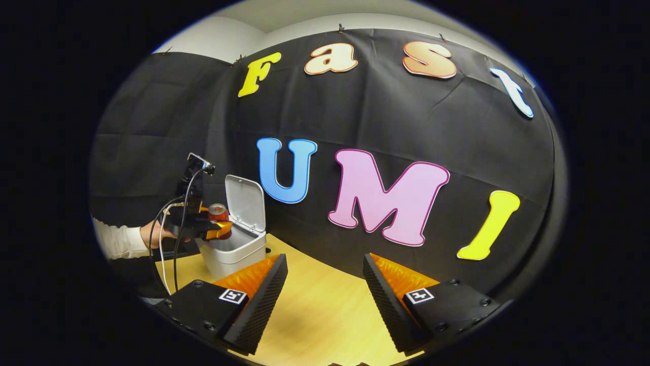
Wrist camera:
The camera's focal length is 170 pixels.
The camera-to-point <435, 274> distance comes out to 427 millimeters.
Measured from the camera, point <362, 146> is 472 millimeters away.
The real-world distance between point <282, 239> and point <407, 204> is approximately 682 millimeters.
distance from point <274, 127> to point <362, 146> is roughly 400 millimeters
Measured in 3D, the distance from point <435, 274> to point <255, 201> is 709 millimeters.
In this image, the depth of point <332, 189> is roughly 570 millimeters.
